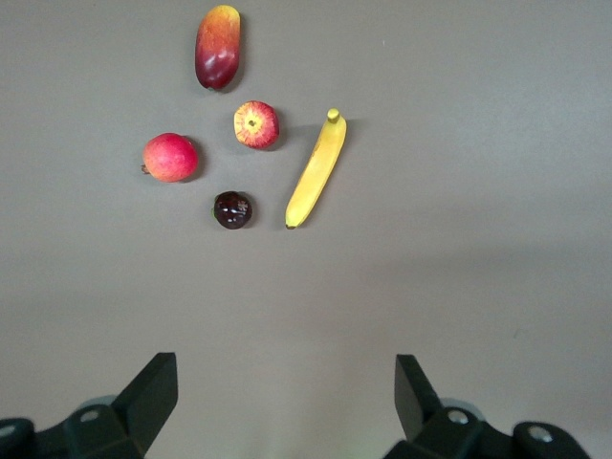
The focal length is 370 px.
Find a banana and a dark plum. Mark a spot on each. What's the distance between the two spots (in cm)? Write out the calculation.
Banana: at (328, 147), depth ≈ 55.5 cm
Dark plum: at (232, 210), depth ≈ 57.4 cm
Offset in the image plane ≈ 17.4 cm
Depth offset = 57.4 - 55.5 = 1.9 cm
Distance = √(offset in the image plane² + depth offset²) = √(17.4² + 1.9²) = 17.5 cm
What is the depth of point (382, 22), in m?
0.568
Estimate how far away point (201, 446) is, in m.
0.696
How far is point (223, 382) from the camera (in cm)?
67.3
